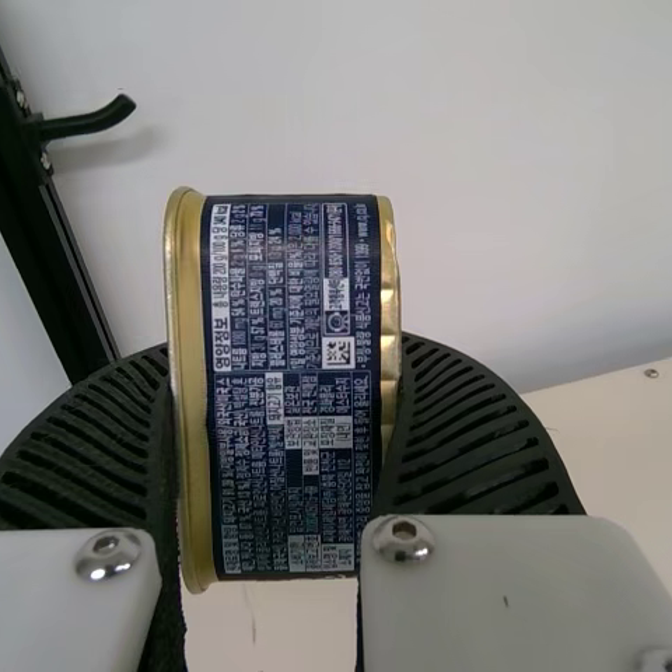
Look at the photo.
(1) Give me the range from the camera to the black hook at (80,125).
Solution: Roughly 408 mm.
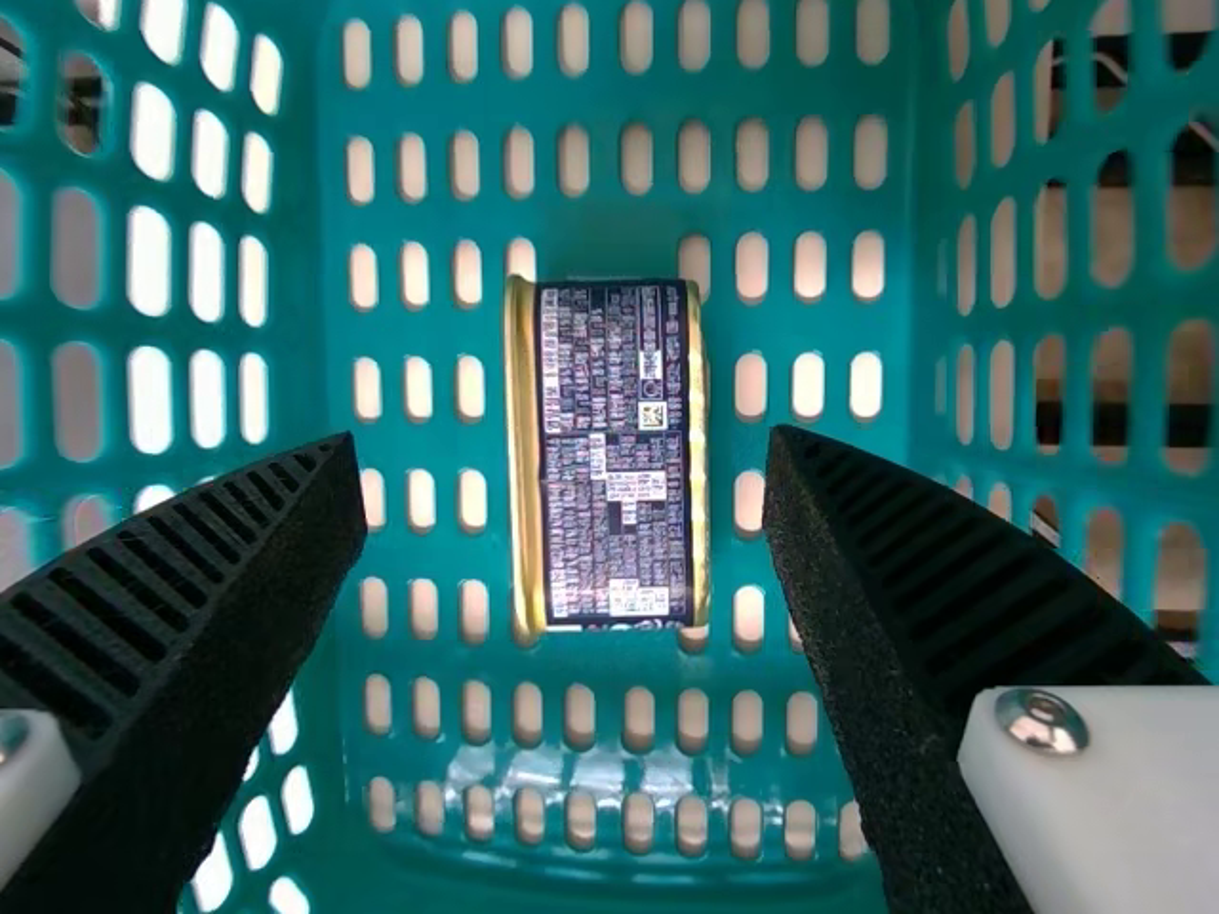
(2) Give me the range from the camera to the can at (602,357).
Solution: Roughly 190 mm.
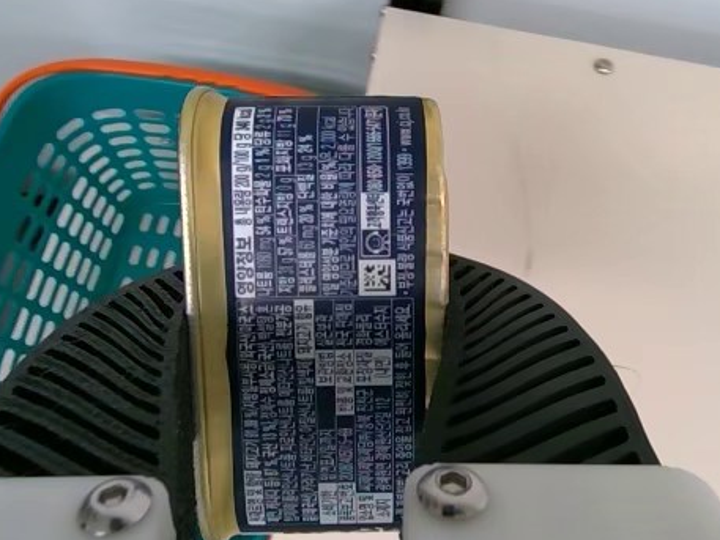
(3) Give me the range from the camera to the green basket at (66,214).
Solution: Roughly 540 mm.
